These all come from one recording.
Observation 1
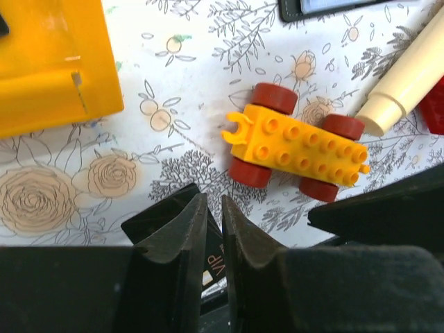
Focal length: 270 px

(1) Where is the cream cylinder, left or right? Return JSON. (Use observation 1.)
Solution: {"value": "right"}
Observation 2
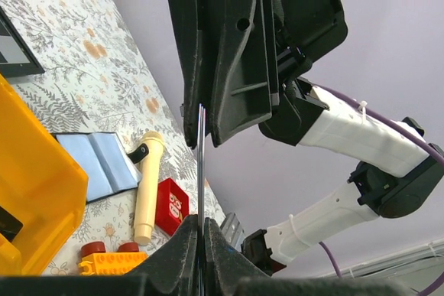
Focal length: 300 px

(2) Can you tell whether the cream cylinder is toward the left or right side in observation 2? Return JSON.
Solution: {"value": "left"}
